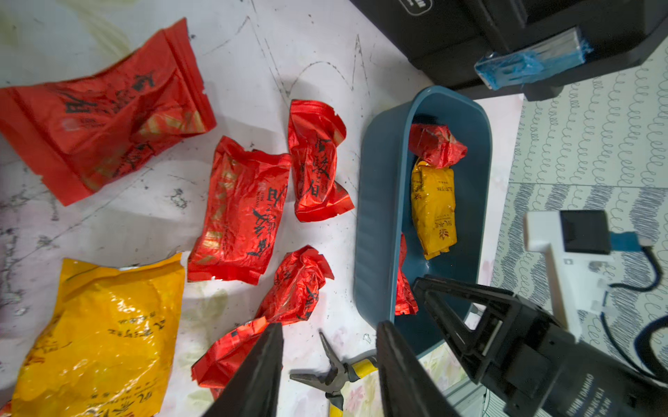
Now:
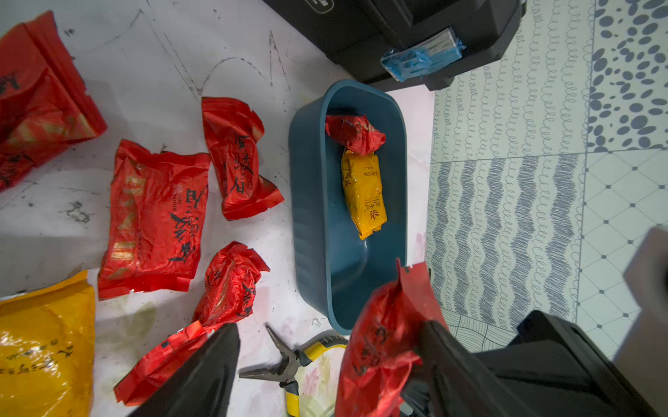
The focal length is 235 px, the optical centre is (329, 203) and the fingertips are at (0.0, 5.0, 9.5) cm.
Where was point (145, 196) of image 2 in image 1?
[235, 191]
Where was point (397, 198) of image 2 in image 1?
[471, 219]
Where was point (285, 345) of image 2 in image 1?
[335, 355]
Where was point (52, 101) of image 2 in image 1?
[176, 99]
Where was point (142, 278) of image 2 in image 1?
[223, 267]
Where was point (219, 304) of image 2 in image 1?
[285, 304]
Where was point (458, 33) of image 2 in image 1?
[585, 34]
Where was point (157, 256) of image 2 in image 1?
[238, 248]
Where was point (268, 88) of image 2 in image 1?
[348, 92]
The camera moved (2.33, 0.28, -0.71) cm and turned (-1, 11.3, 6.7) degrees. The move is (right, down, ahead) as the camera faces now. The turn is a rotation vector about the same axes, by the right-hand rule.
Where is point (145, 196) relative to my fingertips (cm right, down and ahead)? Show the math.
Same point in image 1: (235, 191)
Lens distortion: small
Without the rotation = (235, 191) rotated by (1, -11.3, -6.7) degrees = (175, 201)
Parallax in x = 175 - 145 = 30 px
Pixels from centre = 175 - 329 = -154 px
Depth = (focal length × move right - pixels from centre × move ahead) / parallax = (235 × 2.33 - (-154) × (-0.71)) / 30 = (547.55 - 109.34) / 30 = 438.21 / 30 = 14.6 cm
Right of the camera = (x - centre x) × depth / focal length = (145 - 329) × 14.6 / 235 = -11.4 cm
Down from the camera = (y - centre y) × depth / focal length = (196 - 203) × 14.6 / 235 = -0.4 cm
Offset = (right, down, depth) - fingertips = (-11.4, -0.4, 14.6) - (0.0, 5.0, 9.5) = (-11.4, -5.4, 5.1) cm
If I closed now, would that point be between the fingertips? no
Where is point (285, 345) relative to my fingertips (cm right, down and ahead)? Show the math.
Same point in image 1: (335, 355)
Lens distortion: small
Without the rotation = (335, 355) rotated by (1, -11.3, -6.7) degrees = (306, 351)
Parallax in x = 306 - 285 = 21 px
Pixels from centre = 306 - 329 = -23 px
Depth = (focal length × move right - pixels from centre × move ahead) / parallax = (235 × 2.33 - (-23) × (-0.71)) / 21 = (547.55 - 16.33) / 21 = 531.22 / 21 = 25.3 cm
Right of the camera ≈ -4.8 cm
Down from the camera ≈ 14.4 cm
Offset = (right, down, depth) - fingertips = (-4.8, 14.4, 25.3) - (0.0, 5.0, 9.5) = (-4.8, 9.4, 15.8) cm
If I closed now, would that point be between the fingertips? no
